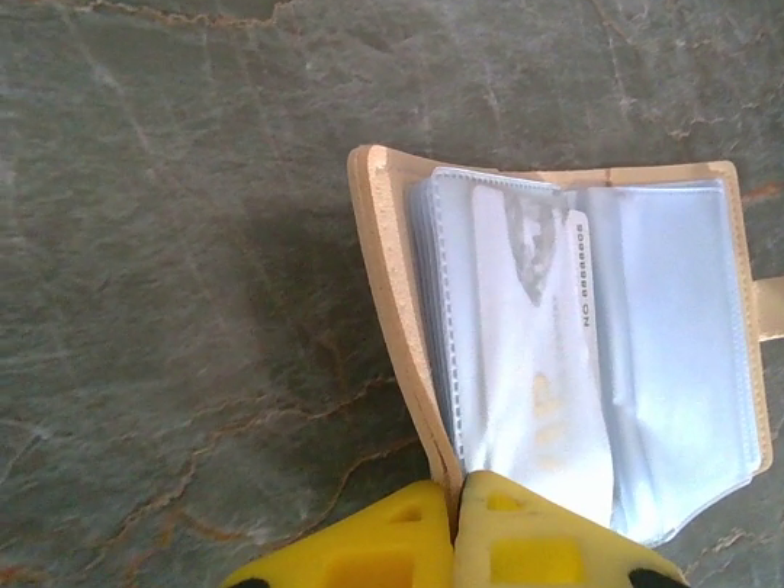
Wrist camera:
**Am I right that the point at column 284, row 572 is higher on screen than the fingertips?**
no

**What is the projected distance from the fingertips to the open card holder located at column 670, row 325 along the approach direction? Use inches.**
3.1

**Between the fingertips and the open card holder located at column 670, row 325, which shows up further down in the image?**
the fingertips

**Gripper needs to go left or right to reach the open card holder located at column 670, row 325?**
right

